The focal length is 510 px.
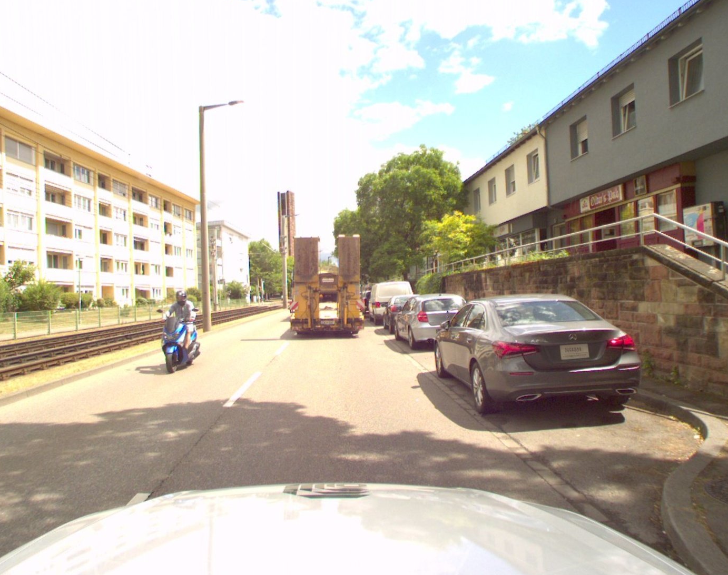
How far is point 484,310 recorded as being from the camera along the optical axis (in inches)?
276

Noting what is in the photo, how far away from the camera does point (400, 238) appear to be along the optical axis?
28118mm

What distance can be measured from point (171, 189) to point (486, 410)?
60.0 meters

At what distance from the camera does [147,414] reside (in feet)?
21.0

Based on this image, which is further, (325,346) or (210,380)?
(325,346)

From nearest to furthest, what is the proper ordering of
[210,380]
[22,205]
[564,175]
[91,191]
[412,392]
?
[412,392], [210,380], [564,175], [22,205], [91,191]

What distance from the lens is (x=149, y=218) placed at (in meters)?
55.2

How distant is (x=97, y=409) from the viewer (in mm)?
6654

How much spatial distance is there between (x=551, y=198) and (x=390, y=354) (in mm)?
11227

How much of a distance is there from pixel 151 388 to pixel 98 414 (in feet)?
5.65

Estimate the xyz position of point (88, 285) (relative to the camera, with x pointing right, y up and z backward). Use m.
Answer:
(-24.81, 0.16, -43.66)

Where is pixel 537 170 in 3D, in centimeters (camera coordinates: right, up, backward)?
(715, 486, -2228)

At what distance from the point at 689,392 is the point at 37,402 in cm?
876

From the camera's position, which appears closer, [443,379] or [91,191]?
[443,379]

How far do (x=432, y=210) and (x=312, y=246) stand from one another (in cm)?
1406

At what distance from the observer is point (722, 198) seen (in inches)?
524

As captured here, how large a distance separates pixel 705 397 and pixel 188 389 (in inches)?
277

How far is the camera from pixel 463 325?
788cm

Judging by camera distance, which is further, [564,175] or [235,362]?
[564,175]

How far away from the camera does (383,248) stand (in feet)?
92.2

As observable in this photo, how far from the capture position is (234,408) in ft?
22.5

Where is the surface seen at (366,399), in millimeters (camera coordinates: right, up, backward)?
(-4, -1576, -7305)

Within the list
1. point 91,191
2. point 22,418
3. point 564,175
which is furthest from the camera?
point 91,191
